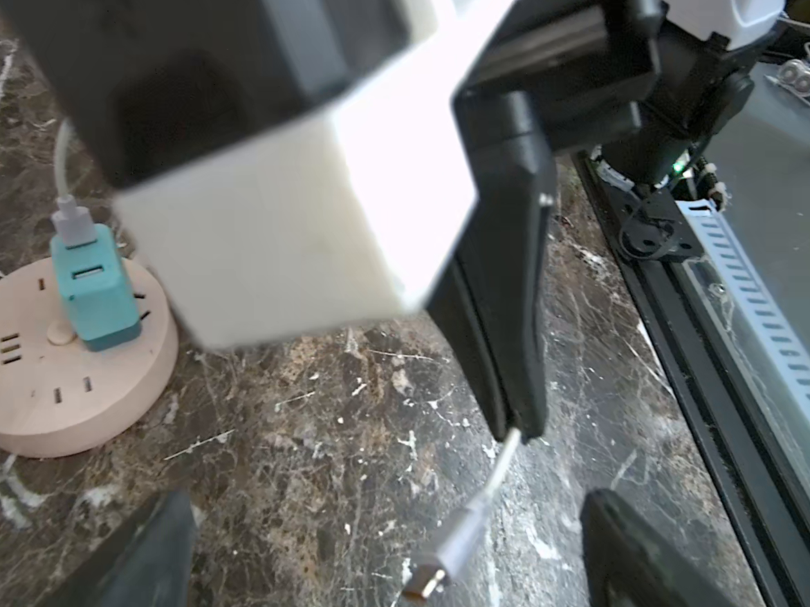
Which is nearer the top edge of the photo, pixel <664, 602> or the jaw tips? The jaw tips are closer to the top edge than pixel <664, 602>.
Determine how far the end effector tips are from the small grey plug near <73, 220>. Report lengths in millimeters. Looks like 192 millimeters.
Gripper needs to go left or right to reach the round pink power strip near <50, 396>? For the round pink power strip near <50, 396>, it's left.
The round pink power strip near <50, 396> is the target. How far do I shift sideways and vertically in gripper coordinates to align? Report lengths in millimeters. The sideways and vertical offset from the gripper's axis to the round pink power strip near <50, 396> is 158 millimeters to the left and 71 millimeters down.
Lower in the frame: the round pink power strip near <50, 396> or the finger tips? The finger tips are lower in the frame.
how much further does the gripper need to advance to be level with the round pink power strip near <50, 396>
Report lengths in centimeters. That'd be 10.5 centimeters.
